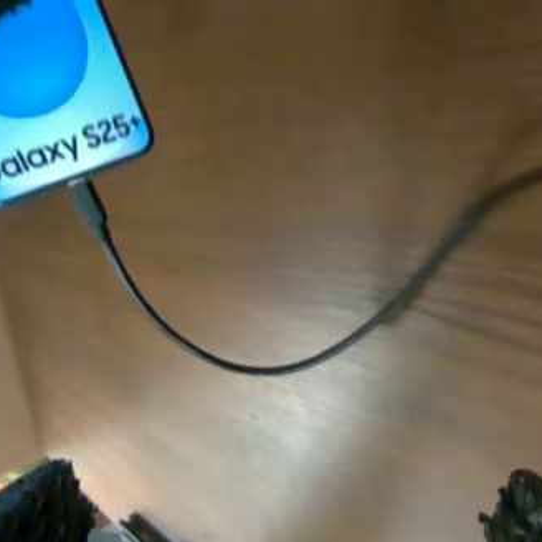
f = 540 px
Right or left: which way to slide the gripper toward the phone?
Left
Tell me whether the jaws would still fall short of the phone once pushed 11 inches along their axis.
No
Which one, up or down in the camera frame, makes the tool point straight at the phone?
Up
